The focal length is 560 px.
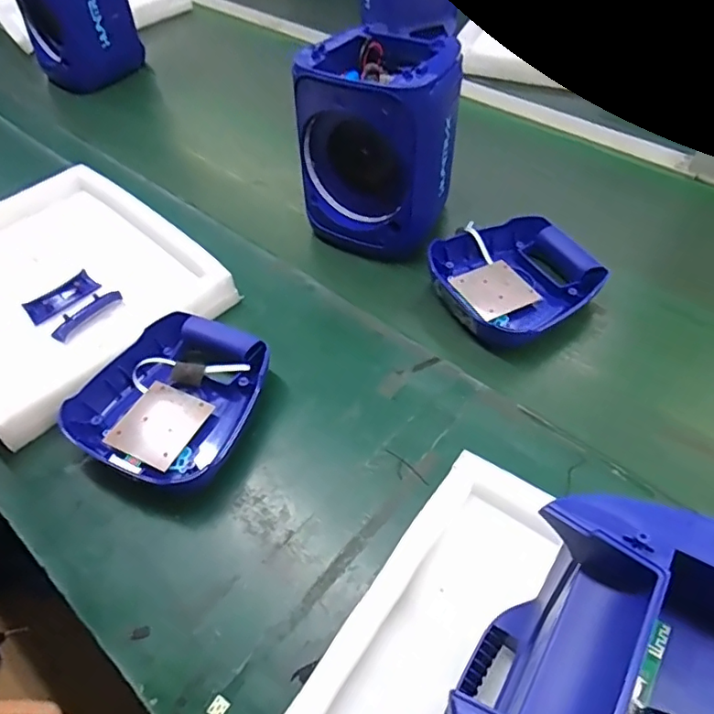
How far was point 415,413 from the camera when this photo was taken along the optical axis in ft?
1.828

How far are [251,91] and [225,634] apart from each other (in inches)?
38.41

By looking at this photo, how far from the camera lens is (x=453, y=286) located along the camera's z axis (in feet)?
2.152

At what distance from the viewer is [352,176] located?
0.700 metres

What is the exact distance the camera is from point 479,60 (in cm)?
101.3

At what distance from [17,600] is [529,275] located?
3.779 feet

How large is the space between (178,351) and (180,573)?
0.746ft

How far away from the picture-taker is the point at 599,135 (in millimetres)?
872

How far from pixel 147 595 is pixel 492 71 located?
101.3 cm

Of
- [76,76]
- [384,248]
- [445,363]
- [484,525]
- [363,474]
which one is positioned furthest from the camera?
[76,76]

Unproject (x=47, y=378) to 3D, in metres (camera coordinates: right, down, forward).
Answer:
(-0.311, 0.022, 0.559)

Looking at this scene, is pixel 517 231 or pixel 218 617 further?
pixel 517 231

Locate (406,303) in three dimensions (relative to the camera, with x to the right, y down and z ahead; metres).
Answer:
(0.060, -0.065, 0.671)

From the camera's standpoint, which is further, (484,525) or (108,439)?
(108,439)

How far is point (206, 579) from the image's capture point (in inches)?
18.14

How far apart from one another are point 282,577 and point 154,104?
960 millimetres

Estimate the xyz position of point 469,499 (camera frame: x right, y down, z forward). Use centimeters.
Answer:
(9.6, 12.2, 47.7)

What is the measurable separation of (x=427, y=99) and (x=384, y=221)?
15.3 centimetres

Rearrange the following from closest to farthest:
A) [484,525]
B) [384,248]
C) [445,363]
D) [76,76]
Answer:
[484,525], [445,363], [384,248], [76,76]

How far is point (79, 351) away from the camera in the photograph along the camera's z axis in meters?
0.592

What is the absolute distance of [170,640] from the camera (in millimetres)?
432

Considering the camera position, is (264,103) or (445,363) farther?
(264,103)

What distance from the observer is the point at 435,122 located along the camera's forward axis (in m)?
0.600
